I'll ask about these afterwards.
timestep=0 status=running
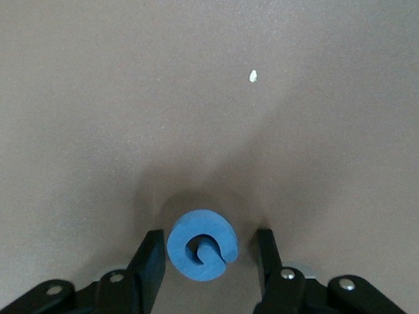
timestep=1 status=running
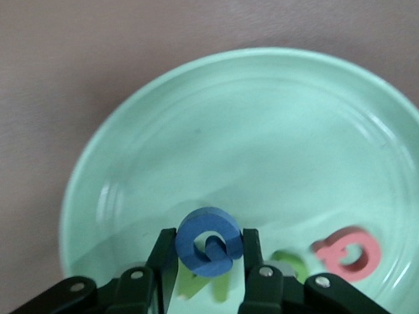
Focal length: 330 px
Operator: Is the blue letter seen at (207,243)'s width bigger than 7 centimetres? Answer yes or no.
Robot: no
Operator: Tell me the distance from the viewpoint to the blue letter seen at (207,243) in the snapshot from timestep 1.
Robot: about 15.1 centimetres
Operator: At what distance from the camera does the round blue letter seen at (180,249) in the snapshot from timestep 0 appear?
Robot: about 15.1 centimetres
